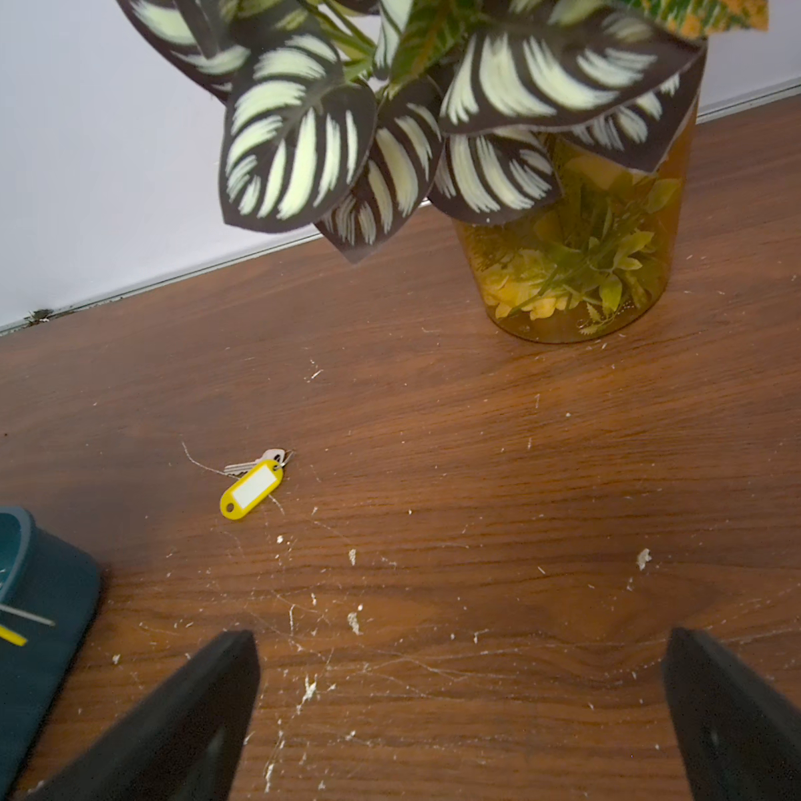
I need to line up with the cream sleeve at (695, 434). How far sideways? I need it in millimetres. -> I can't find the cream sleeve in this picture.
